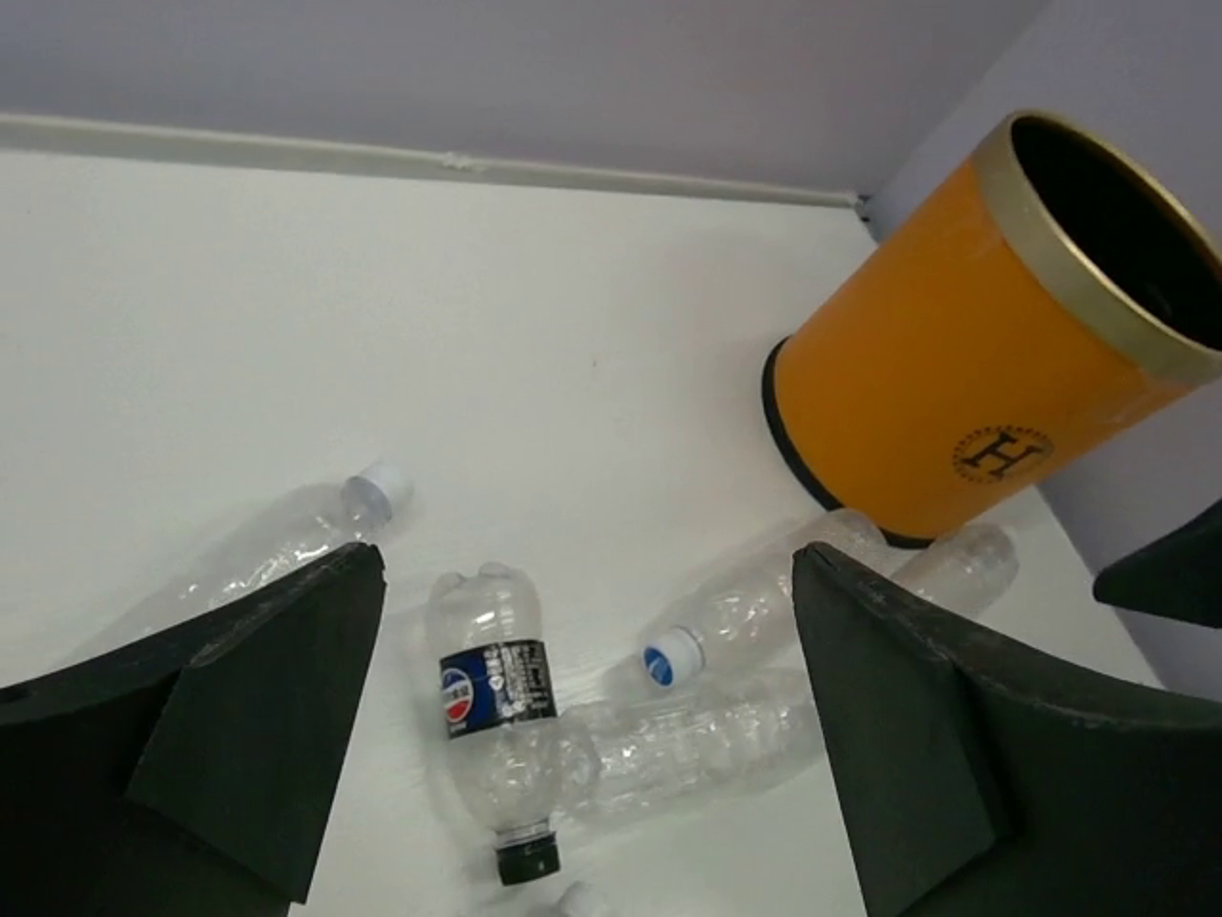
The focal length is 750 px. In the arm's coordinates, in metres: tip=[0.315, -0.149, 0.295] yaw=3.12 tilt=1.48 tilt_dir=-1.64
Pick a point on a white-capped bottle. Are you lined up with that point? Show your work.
White-capped bottle: at (289, 545)
Where the gripper would land, going straight down: (373, 791)
Gap right in the picture ≈ -0.067 m
Gap up in the picture ≈ 0.123 m
Picture right, in the arm's axes = (cos(yaw), sin(yaw)) = (cos(3.12), sin(3.12)) = (-1.000, 0.022)
Picture up, in the arm's axes = (-sin(yaw), cos(yaw)) = (-0.022, -1.000)
Move = gap right × picture right + gap up × picture up = -0.067 × (-1.000, 0.022) + 0.123 × (-0.022, -1.000) = (0.064, -0.124) m
Goal = tip + move = (0.315, -0.149) + (0.064, -0.124) = (0.379, -0.273) m
Length of the move = √(0.064² + (-0.124)²) = 0.140 m
Lined up (within 0.02 m)? 0.140 ≥ 0.02, so no
